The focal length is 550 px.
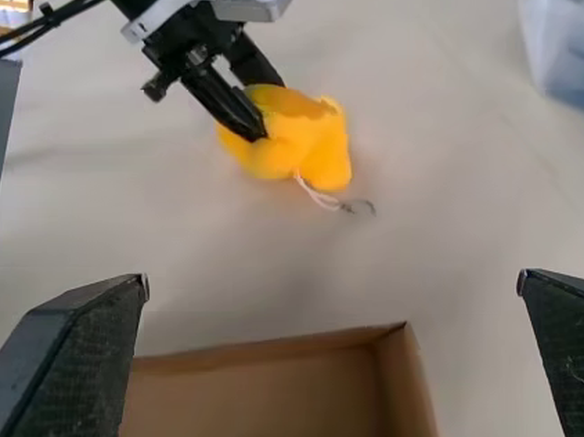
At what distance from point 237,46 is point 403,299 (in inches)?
7.48

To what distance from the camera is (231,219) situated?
368 mm

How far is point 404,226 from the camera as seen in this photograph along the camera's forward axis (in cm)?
36.0

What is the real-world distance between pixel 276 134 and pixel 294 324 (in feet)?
0.389

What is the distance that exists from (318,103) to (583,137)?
0.224 m

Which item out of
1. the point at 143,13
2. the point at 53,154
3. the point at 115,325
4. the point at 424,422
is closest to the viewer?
the point at 115,325

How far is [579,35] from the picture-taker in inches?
17.68

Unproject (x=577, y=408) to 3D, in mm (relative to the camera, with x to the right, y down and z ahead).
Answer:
(44, 29, 81)

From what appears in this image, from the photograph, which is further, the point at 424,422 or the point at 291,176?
the point at 291,176

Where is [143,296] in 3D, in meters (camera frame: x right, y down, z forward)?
(-0.027, 0.014, 0.102)

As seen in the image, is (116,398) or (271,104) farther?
(271,104)

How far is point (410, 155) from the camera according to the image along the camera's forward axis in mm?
413

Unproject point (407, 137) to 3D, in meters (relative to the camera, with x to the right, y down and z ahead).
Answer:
(0.090, -0.063, 0.429)

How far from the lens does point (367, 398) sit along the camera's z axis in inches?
9.71

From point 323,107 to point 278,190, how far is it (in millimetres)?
66

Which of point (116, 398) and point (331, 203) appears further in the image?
point (331, 203)

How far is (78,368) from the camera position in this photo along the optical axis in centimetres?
7.1

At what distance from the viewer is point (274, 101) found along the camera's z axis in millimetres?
349

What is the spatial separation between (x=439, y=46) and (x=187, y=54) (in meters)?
0.305

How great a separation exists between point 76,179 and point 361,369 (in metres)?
0.258

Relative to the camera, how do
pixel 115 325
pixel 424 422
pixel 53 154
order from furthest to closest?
1. pixel 53 154
2. pixel 424 422
3. pixel 115 325

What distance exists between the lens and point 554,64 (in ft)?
1.530

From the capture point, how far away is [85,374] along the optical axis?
7.4 centimetres
